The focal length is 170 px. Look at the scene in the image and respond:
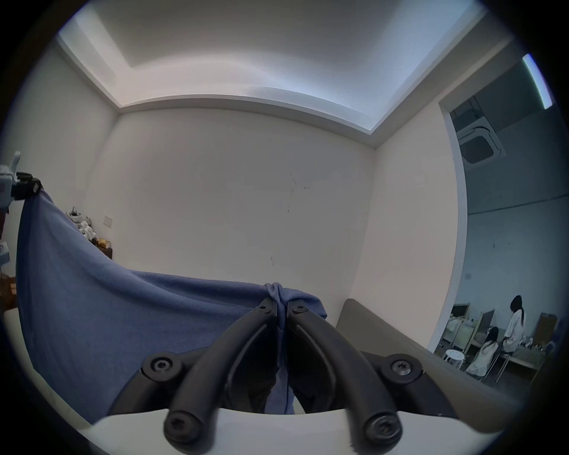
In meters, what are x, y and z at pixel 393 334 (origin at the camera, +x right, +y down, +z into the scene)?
(0.536, 0.525, 0.603)

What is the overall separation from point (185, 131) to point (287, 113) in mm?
953

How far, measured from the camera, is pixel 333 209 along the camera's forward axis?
128.4 cm

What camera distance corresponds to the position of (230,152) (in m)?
1.25

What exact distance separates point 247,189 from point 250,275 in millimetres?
649

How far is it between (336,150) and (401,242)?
0.93 meters

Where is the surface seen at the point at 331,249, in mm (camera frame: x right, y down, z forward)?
(365, 167, 1262)

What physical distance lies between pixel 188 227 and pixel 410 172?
165.0 centimetres

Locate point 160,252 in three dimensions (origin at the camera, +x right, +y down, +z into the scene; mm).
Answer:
(-1045, 209, 1157)

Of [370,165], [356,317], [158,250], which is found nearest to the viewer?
[356,317]

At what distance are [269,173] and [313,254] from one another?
0.71 metres

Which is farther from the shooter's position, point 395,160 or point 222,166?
point 222,166

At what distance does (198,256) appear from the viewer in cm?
118.3

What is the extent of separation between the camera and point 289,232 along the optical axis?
1248 millimetres

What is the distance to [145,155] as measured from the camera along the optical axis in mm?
1193

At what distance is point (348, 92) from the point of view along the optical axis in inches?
44.61

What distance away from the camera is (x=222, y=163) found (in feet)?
4.08

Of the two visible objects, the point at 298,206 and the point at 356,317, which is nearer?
the point at 356,317

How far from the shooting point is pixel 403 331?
59.3 centimetres

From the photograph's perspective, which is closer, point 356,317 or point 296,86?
point 356,317

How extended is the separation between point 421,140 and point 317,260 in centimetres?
113.8

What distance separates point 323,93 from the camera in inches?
48.78

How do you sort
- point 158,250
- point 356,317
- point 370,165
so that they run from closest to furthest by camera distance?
point 356,317
point 158,250
point 370,165
